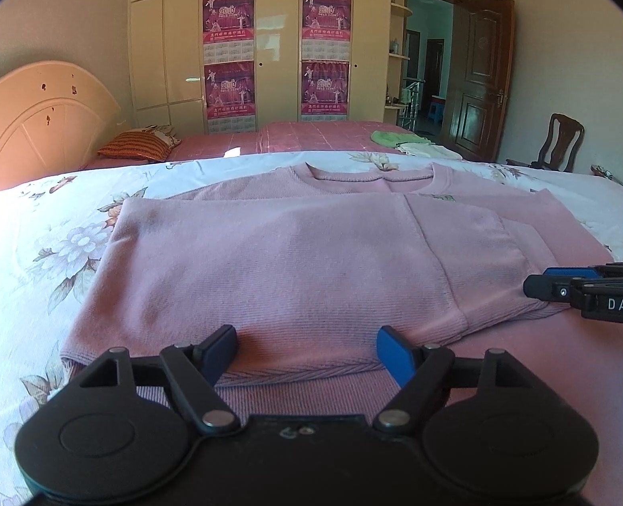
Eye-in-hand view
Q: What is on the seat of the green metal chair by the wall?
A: The chair is dark brown, not green.
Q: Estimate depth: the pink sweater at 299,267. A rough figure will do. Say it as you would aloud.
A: seven inches
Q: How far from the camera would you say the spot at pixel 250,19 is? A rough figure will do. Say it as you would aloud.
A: sixty-six inches
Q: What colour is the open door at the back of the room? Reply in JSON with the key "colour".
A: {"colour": "brown"}
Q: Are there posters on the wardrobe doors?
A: Yes, there are posters hanging on the wardrobe doors.
